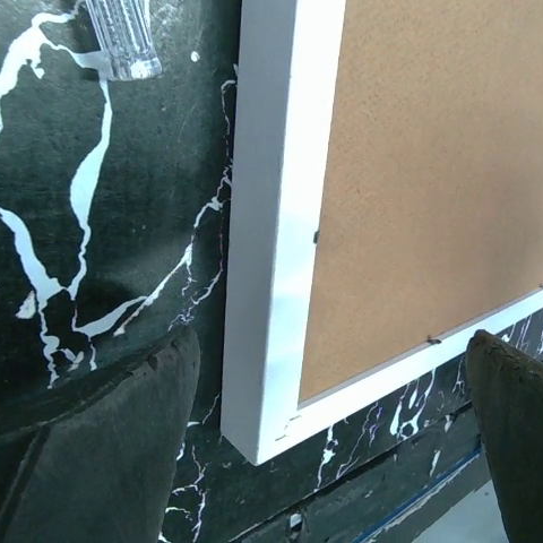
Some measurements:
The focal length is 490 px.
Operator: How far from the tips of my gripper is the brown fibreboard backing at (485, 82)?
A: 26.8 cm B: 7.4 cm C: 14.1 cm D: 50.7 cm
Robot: C
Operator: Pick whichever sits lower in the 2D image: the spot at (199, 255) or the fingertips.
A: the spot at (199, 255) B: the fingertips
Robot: B
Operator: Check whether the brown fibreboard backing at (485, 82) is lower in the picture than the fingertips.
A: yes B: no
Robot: B
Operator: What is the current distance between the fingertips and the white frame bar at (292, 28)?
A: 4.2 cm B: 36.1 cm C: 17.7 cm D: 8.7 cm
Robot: D
